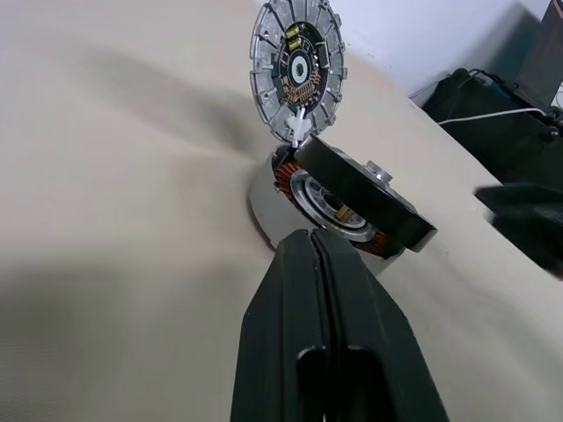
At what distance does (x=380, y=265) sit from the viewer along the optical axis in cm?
18.2

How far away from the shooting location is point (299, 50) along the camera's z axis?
206 mm

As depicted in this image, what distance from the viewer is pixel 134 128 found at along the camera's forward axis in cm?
19.1

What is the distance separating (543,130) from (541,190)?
0.844 metres

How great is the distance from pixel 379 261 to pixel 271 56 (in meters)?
0.124

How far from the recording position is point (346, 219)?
185 mm

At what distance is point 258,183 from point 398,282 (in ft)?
0.369

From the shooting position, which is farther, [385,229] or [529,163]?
[529,163]

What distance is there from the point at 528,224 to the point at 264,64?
161 millimetres

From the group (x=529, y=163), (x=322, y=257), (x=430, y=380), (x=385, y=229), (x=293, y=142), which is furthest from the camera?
(x=529, y=163)

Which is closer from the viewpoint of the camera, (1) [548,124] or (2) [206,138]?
(2) [206,138]

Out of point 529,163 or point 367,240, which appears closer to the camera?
point 367,240

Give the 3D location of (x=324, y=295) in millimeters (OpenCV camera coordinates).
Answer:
(8, 17, 67)

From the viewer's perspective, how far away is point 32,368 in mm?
91

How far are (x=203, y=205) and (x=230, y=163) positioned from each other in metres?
0.050

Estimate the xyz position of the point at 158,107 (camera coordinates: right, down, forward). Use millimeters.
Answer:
(-80, -66, 220)

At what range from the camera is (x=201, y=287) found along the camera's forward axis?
138mm

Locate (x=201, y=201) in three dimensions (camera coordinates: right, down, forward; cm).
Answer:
(-4.2, -0.5, 17.8)

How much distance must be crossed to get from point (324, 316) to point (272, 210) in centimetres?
11.7

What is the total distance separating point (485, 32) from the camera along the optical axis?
96.2 centimetres

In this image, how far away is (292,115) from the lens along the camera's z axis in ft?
0.685

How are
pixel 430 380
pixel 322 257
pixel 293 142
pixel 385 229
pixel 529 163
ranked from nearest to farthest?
pixel 430 380 < pixel 322 257 < pixel 385 229 < pixel 293 142 < pixel 529 163

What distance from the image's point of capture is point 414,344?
6.1 cm
